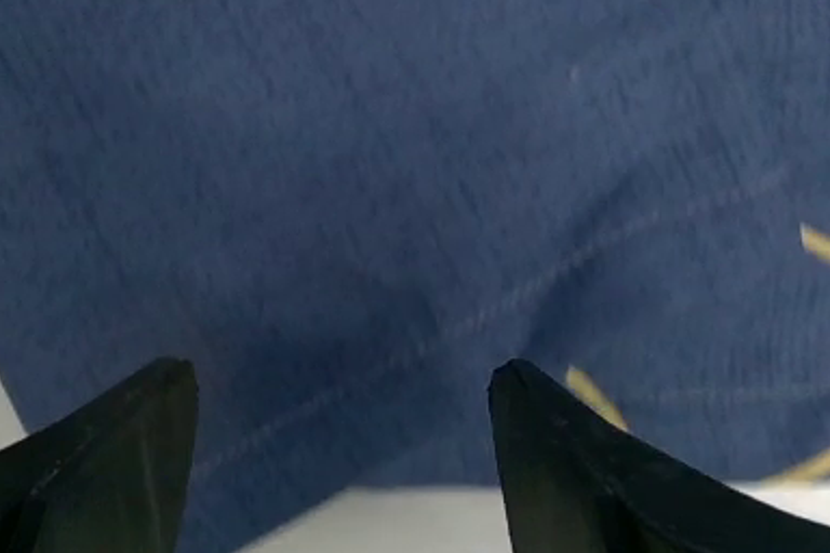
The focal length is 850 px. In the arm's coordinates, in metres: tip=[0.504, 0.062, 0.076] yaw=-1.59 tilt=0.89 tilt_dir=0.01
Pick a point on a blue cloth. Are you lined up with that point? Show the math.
Blue cloth: pixel (355, 78)
Where the gripper would land, going straight down: (356, 348)
Error right in the picture ≈ 0.001 m
Error up in the picture ≈ 0.062 m
Picture right, in the arm's axes = (cos(yaw), sin(yaw)) = (cos(-1.59), sin(-1.59)) = (-0.019, -1.000)
Picture up, in the arm's axes = (-sin(yaw), cos(yaw)) = (1.000, -0.019)
Move = error right · picture right + error up · picture up = 0.001 · (-0.019, -1.000) + 0.062 · (1.000, -0.019) = (0.062, -0.002) m
New position = tip + move = (0.504, 0.062) + (0.062, -0.002) = (0.566, 0.060) m
Distance to move = √(0.062² + (-0.002)²) = 0.062 m
Lined up (within 0.02 m)? 0.062 ≥ 0.02, so no
